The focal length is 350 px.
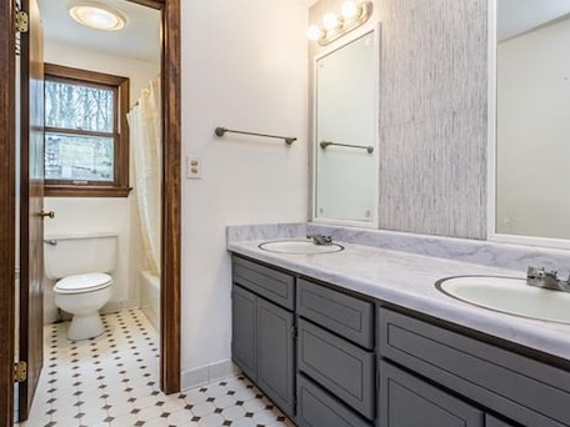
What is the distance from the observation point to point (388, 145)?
1765 mm

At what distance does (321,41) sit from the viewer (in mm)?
2182

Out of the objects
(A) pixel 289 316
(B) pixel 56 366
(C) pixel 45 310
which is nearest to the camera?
(A) pixel 289 316

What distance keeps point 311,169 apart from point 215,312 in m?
1.07

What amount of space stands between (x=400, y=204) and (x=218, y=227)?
102cm

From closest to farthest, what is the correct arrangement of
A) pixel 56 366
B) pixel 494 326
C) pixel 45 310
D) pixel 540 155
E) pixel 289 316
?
pixel 494 326 < pixel 540 155 < pixel 289 316 < pixel 56 366 < pixel 45 310

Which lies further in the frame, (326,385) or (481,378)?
(326,385)

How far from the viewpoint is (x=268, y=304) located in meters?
1.71

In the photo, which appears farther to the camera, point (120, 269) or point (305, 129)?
point (120, 269)

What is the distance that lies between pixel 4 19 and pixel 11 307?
121cm

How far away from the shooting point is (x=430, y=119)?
1523 millimetres

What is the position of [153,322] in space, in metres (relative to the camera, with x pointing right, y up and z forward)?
(-1.03, -0.85, 2.90)

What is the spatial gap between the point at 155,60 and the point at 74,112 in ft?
2.76

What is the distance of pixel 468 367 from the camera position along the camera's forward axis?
0.85 meters

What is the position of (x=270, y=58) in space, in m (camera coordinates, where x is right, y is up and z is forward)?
(-0.08, 0.98, 2.16)

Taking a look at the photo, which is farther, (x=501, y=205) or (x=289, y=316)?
(x=289, y=316)

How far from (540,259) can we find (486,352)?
0.56 meters

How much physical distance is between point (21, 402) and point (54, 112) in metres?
2.28

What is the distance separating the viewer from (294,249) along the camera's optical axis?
2.04 m

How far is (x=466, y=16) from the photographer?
1.35 metres

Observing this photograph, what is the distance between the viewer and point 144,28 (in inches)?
103

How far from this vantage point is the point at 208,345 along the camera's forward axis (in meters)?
2.06

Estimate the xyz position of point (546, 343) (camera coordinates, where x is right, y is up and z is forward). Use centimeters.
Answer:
(53, -26, 69)
